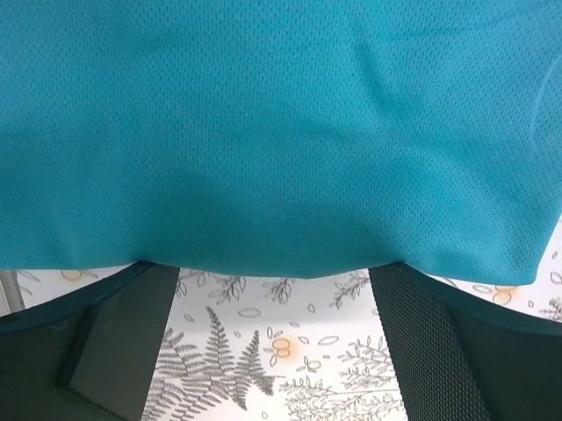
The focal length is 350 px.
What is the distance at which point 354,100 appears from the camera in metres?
0.116

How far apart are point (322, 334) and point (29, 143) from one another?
0.150 meters

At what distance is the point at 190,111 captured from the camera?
0.114 metres

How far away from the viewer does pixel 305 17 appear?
10.7 cm

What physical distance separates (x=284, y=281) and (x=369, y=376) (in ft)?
0.270

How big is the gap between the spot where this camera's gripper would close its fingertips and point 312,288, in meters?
0.029

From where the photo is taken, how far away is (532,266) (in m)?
0.140

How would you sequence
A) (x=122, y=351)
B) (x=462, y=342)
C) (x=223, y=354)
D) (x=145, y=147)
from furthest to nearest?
(x=223, y=354) > (x=145, y=147) > (x=122, y=351) > (x=462, y=342)

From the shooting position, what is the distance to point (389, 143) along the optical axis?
0.121 meters

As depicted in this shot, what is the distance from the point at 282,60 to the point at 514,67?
0.079 m

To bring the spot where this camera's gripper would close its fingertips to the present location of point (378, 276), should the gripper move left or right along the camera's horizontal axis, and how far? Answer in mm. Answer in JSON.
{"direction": "right", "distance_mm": 42}

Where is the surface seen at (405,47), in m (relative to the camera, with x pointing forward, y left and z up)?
(0.111, -0.043, 0.054)

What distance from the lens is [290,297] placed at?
164 mm

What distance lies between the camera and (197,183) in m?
0.122

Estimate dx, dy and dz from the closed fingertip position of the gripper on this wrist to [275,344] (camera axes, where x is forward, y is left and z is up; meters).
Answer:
(0.027, -0.002, -0.049)

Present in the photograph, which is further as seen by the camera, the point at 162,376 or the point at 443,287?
the point at 162,376

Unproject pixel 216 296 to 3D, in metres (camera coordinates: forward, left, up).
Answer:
(0.161, 0.027, -0.039)

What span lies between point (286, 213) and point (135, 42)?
0.075 m

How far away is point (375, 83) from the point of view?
11.4 cm

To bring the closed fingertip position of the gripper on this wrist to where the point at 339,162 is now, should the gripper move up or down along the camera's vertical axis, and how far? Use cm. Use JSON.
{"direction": "up", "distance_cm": 3.6}

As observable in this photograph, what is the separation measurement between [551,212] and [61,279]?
20.6 centimetres

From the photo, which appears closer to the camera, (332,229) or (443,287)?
(443,287)

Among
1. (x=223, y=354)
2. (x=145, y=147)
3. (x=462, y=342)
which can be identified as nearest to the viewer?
(x=462, y=342)

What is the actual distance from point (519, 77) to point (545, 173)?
3.7 cm

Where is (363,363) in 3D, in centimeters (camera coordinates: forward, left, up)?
(18.6, -4.9, -8.2)

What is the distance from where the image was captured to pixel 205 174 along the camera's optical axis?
0.121 meters

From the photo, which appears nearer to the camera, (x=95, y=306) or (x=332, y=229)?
(x=95, y=306)
